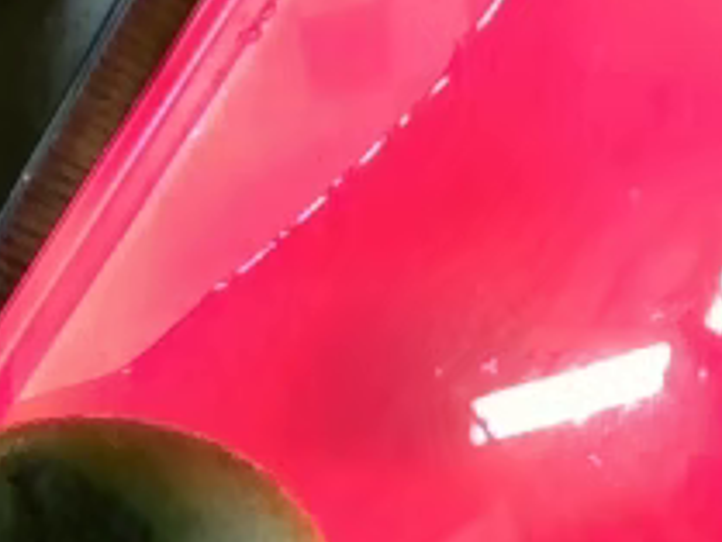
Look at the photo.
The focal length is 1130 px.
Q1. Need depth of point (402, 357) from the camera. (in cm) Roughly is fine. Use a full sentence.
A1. The distance from the camera to point (402, 357) is 19 cm.

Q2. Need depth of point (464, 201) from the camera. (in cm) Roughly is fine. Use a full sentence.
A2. The distance from the camera to point (464, 201) is 18 cm.

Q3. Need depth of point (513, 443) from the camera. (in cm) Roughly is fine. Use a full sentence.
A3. The distance from the camera to point (513, 443) is 20 cm.

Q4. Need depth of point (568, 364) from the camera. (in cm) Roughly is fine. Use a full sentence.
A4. The distance from the camera to point (568, 364) is 20 cm.

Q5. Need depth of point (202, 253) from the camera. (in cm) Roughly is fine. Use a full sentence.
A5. The distance from the camera to point (202, 253) is 17 cm.

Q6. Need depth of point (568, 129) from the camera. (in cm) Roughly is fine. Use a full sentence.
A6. The distance from the camera to point (568, 129) is 18 cm.

